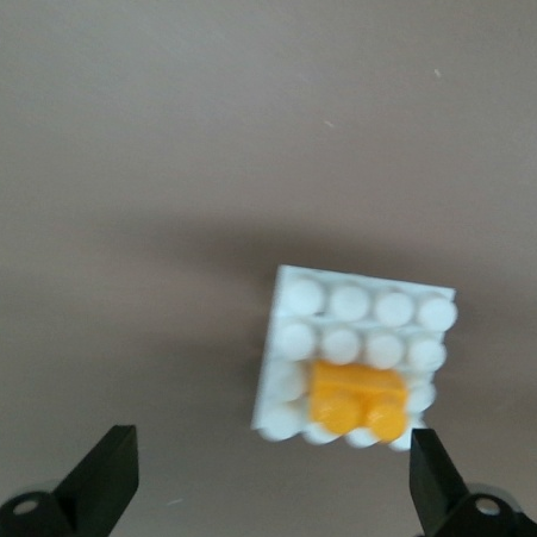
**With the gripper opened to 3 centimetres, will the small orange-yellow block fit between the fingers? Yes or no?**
No.

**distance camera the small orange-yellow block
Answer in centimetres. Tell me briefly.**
The distance from the camera to the small orange-yellow block is 30 centimetres.

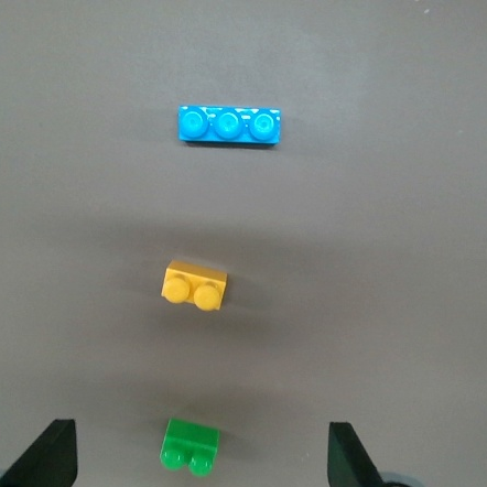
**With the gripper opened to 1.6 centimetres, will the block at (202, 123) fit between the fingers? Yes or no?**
No.

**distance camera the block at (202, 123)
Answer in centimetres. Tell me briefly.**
The distance from the camera to the block at (202, 123) is 39 centimetres.

